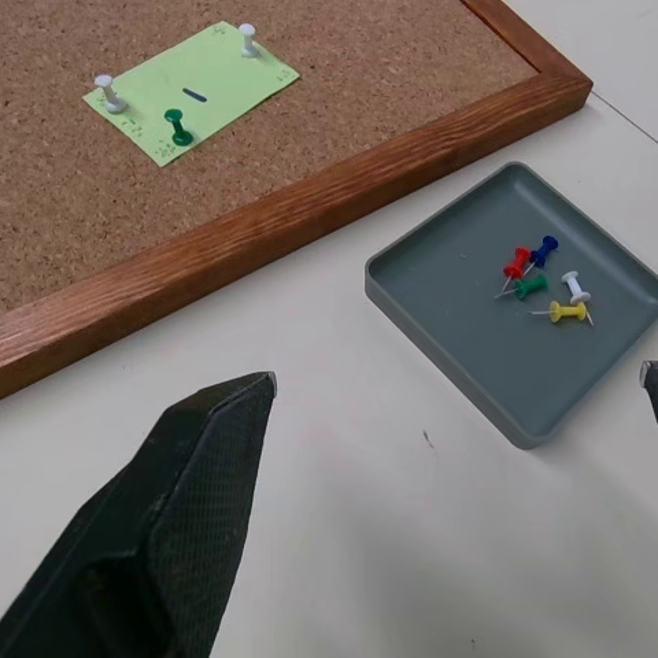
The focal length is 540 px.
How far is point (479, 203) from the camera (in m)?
0.231
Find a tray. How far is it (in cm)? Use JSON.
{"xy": [432, 288], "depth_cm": 21.4}
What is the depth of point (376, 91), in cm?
24.4
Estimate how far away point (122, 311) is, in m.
0.175
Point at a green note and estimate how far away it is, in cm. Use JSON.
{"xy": [189, 92], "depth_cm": 22.7}
